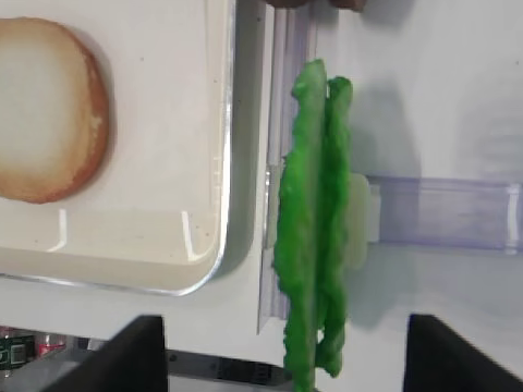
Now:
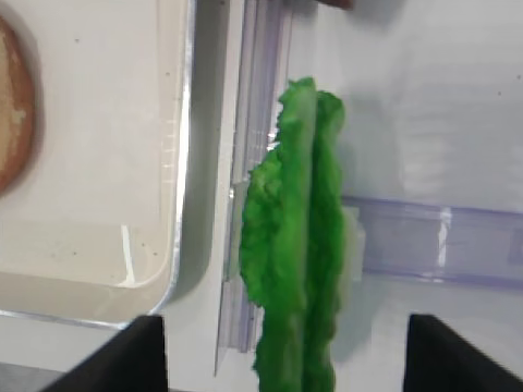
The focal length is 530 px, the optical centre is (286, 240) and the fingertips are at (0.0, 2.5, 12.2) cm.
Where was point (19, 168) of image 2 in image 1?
[96, 165]
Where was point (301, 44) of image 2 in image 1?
[325, 48]
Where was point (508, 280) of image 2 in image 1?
[520, 245]
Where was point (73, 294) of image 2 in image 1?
[139, 270]
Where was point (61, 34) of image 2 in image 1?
[129, 53]
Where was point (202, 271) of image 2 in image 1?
[247, 247]
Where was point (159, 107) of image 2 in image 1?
[208, 109]
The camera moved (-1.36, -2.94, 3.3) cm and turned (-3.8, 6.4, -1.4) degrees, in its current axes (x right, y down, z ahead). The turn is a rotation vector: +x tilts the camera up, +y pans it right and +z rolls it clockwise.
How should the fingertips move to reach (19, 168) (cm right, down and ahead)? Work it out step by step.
In image 1: (96, 165)
Lens distortion: small
With the camera's turn undone = (96, 165) rotated by (3.8, -6.4, 1.4) degrees = (26, 118)
Disparity in y = 118 - 168 = -50 px
Pixels from centre = 118 - 240 = -122 px
Depth = (focal length × move down - pixels from centre × move ahead) / disparity = (530 × (-2.94) - (-122) × 3.3) / (-50) = (-1558.2 - (-402.6)) / (-50) = -1155.6 / (-50) = 23.1 cm
Right of the camera = (x - centre x) × depth / focal length = (19 - 286) × 23.1 / 530 = -11.6 cm
Down from the camera = (y - centre y) × depth / focal length = (168 - 240) × 23.1 / 530 = -3.1 cm
From the fingertips = (right, down, depth) - fingertips = (-11.6, -3.1, 23.1) - (0.0, 2.5, 12.2) = (-11.6, -5.6, 10.9) cm
Between the fingers? no
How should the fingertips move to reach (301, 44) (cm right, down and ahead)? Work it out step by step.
In image 1: (325, 48)
Lens distortion: small
With the camera's turn undone = (325, 48) rotated by (3.8, -6.4, 1.4) degrees = (271, 8)
Disparity in y = 8 - 44 = -36 px
Pixels from centre = 8 - 240 = -232 px
Depth = (focal length × move down - pixels from centre × move ahead) / disparity = (530 × (-2.94) - (-232) × 3.3) / (-36) = (-1558.2 - (-765.6)) / (-36) = -792.6 / (-36) = 22.0 cm
Right of the camera = (x - centre x) × depth / focal length = (301 - 286) × 22.0 / 530 = 0.6 cm
Down from the camera = (y - centre y) × depth / focal length = (44 - 240) × 22.0 / 530 = -8.1 cm
From the fingertips = (right, down, depth) - fingertips = (0.6, -8.1, 22.0) - (0.0, 2.5, 12.2) = (0.6, -10.6, 9.8) cm
Between the fingers? no
